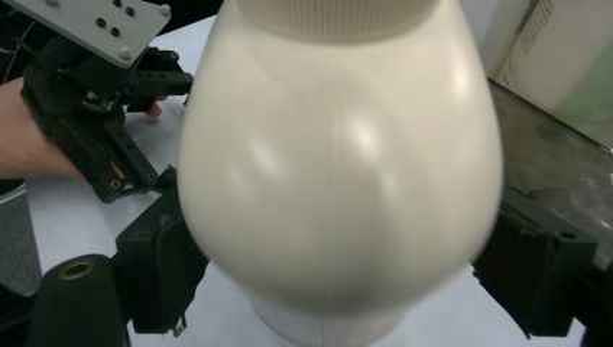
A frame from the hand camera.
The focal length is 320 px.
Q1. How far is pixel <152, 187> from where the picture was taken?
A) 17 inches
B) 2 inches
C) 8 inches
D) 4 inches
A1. C

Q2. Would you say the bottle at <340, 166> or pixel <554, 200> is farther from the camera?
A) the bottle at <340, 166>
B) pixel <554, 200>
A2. B

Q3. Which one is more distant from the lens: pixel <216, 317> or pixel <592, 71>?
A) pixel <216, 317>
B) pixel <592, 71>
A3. A

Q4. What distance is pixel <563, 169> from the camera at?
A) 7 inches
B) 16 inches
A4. A

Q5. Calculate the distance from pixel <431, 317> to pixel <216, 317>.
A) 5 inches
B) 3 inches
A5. A

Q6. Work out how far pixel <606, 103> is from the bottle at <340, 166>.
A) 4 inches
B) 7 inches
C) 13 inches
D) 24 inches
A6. B

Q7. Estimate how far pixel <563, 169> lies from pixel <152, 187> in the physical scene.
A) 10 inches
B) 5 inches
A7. A

